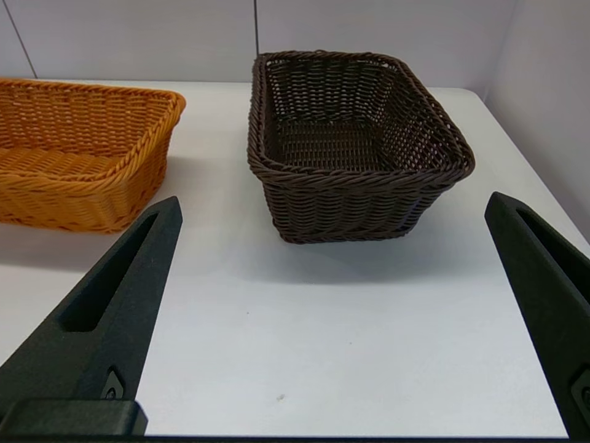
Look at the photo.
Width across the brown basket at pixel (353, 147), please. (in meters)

0.197 meters wide.

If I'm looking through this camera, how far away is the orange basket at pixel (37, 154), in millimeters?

It's 504 millimeters away.

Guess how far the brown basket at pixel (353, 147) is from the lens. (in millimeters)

Its depth is about 529 millimeters.

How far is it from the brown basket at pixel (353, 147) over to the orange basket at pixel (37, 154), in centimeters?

Just about 40.8 centimeters.

